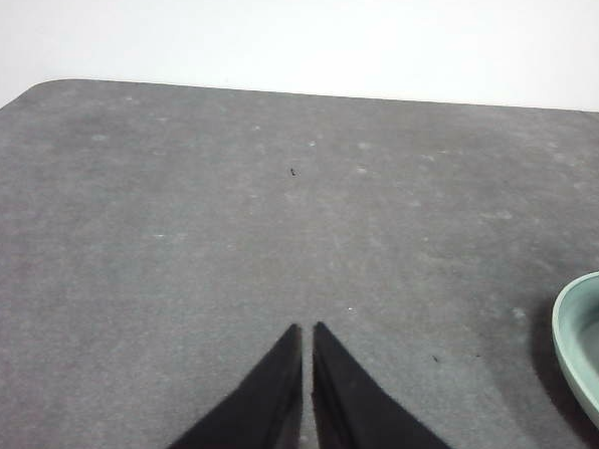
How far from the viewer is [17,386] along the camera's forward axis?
239mm

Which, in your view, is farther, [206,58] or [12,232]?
[206,58]

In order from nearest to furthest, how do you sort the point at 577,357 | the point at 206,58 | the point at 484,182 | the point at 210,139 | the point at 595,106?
the point at 577,357
the point at 484,182
the point at 210,139
the point at 206,58
the point at 595,106

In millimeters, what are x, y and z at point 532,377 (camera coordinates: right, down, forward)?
(139, 91, 270)

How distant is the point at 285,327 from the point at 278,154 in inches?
10.52

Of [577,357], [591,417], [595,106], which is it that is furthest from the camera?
[595,106]

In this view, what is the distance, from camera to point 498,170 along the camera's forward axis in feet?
1.728

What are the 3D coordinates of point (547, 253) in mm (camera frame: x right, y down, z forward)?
(211, 25, 386)

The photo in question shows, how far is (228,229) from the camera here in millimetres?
377

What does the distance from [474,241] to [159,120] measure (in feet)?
1.296

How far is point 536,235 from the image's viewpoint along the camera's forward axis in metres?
0.411

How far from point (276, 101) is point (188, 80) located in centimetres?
13.7

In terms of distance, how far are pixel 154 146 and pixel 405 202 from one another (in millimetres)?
276

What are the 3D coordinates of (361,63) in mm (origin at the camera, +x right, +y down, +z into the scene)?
(94, -244, 692)

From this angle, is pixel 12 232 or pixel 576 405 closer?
pixel 576 405

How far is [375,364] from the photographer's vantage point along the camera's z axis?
26.9cm

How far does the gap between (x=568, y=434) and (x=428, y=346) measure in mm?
84

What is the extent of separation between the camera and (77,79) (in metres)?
0.672

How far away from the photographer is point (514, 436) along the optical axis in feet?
0.772

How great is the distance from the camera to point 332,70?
69.5 centimetres

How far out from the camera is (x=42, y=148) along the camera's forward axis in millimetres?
475

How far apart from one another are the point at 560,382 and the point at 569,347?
3.0 cm
